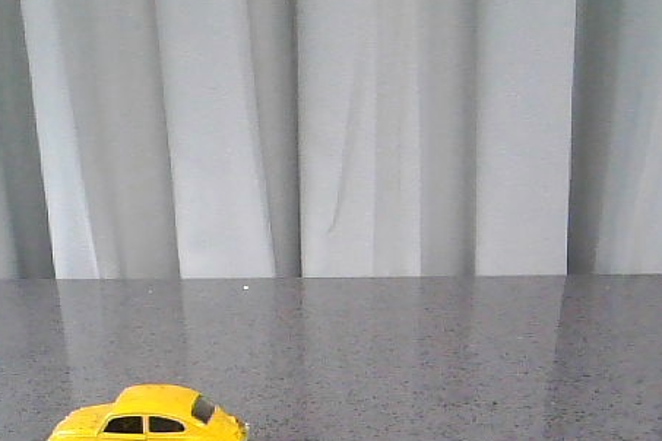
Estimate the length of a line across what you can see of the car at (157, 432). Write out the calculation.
Physical size ≈ 10.4 cm
Edges: (53, 432), (247, 432)
Size in pixels = 247 − 53 = 194 px
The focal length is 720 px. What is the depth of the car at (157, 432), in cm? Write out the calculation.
Depth = focal length × physical size / size in pixels = 720 × 10.4 / 194 = 38.6 cm
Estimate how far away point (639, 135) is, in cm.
70.4
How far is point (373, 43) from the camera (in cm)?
67.7
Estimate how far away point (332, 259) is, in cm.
76.3
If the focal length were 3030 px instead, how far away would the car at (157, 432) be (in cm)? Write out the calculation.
Depth = focal length × physical size / size in pixels = 3030 × 10.4 / 194 = 162.4 cm
